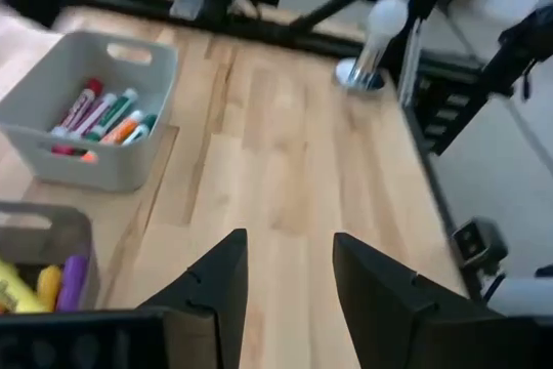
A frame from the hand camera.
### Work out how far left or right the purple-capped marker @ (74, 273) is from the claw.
Left 7.8 inches

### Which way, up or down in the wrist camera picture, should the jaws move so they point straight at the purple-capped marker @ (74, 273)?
Down

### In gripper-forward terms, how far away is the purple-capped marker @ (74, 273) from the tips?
6.9 inches

